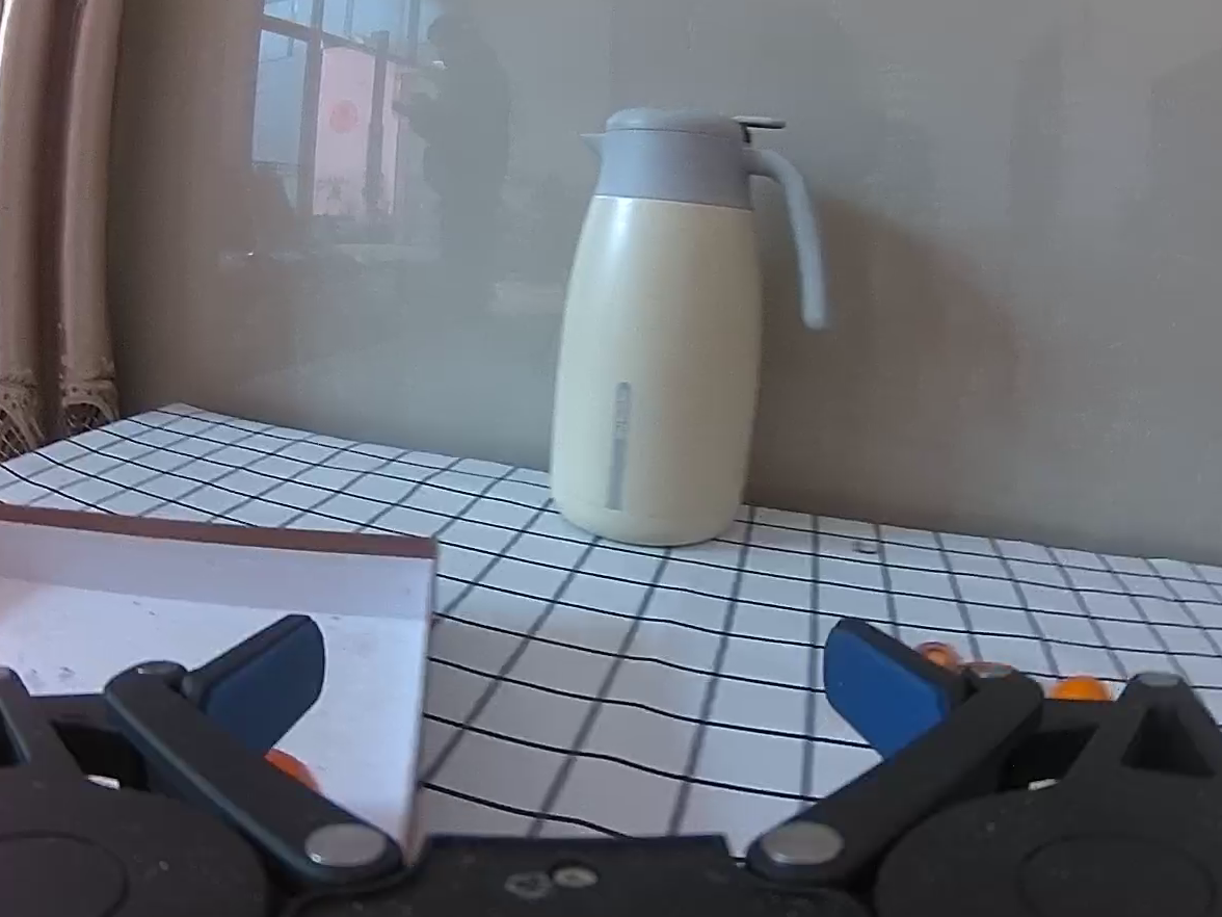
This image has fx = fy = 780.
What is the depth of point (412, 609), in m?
0.383
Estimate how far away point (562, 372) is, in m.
0.511
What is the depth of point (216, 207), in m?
0.687
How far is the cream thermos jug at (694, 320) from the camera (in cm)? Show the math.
Actual size ~ 27.0 cm
Edge pixels: (671, 544), (716, 117)
Size in pixels = sqrt((716 - 671)**2 + (544 - 117)**2) = 429 px
Distance from the camera = focal length * actual size / size in pixels = 780 * 27.0 / 429 = 49.1 cm
